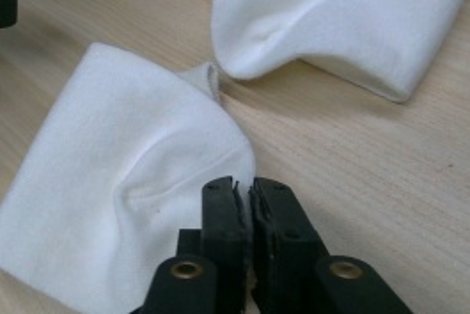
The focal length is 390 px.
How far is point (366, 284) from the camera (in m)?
0.06
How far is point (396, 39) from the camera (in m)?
0.12
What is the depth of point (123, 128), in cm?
11.3
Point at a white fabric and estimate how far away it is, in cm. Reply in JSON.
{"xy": [362, 22], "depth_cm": 12.2}
